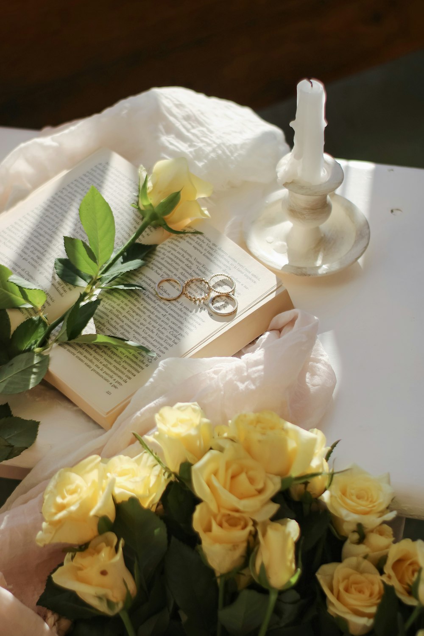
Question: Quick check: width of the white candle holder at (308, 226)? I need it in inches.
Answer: Close to 3.9 in.

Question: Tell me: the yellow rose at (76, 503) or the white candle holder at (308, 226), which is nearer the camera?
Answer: The yellow rose is nearer the lens.

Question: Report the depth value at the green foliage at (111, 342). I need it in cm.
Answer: I'd estimate 69.4 cm.

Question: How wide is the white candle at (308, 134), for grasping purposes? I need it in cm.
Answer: Maybe 2.2 cm.

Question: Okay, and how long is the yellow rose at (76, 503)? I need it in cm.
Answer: close to 5.9 cm

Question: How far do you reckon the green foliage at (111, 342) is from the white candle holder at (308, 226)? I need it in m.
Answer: Estimated: 0.201 m.

